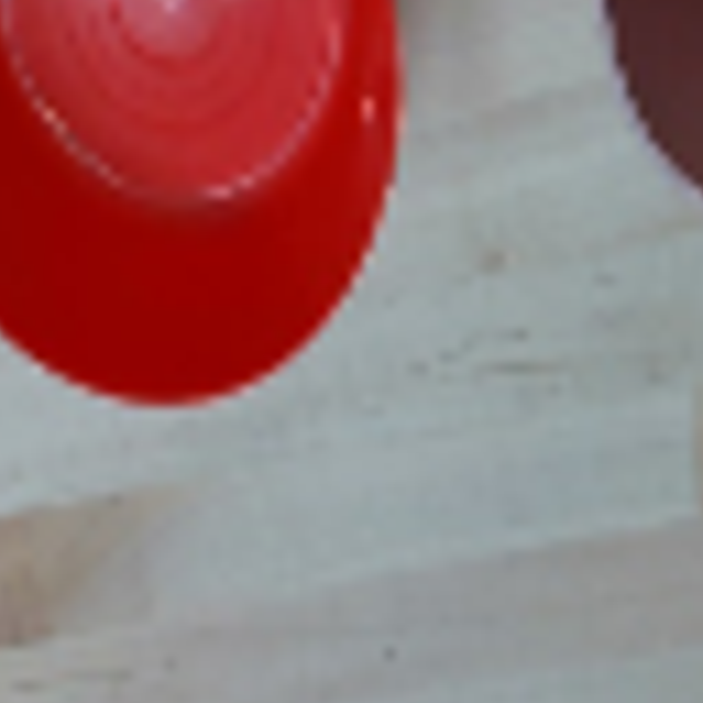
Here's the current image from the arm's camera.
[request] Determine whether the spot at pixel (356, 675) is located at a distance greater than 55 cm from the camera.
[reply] No.
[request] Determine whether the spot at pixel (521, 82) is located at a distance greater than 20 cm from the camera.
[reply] Yes.
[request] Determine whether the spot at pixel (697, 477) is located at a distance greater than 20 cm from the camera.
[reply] Yes.
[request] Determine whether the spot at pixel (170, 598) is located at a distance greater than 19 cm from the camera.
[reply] Yes.
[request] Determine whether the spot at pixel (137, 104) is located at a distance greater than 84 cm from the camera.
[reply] No.
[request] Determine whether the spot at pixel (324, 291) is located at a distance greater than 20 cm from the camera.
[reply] Yes.
